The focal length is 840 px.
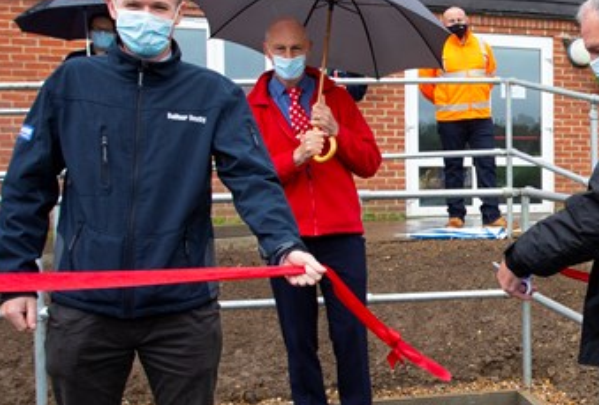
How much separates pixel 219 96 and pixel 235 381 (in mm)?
2277

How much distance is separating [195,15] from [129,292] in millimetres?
6699

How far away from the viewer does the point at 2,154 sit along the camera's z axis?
827 cm

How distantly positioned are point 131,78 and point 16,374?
2.65 metres

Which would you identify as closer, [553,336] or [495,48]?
[553,336]

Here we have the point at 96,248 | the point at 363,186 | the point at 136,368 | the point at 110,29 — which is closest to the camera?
the point at 96,248

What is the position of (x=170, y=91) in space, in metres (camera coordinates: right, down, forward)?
(-0.37, -0.32, 2.52)

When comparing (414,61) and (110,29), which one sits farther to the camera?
(110,29)

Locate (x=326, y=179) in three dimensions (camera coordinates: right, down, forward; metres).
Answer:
(0.12, -0.10, 3.61)

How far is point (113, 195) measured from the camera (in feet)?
7.99

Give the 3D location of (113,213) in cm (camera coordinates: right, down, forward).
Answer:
(-51, 3, 244)

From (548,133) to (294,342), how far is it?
6.90 m

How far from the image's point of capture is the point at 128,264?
7.89 feet

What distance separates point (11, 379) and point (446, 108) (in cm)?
386

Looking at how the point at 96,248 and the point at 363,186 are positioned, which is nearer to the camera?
the point at 96,248

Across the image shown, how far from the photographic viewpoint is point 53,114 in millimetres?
2499

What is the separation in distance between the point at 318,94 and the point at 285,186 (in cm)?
41

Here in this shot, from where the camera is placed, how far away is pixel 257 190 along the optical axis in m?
2.55

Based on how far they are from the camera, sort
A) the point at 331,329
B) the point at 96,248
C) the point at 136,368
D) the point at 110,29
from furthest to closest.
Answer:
the point at 110,29, the point at 136,368, the point at 331,329, the point at 96,248

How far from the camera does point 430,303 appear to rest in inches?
204

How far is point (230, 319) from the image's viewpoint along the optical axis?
16.7ft

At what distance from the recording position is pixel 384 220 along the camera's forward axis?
28.1ft

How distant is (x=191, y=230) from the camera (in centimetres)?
250
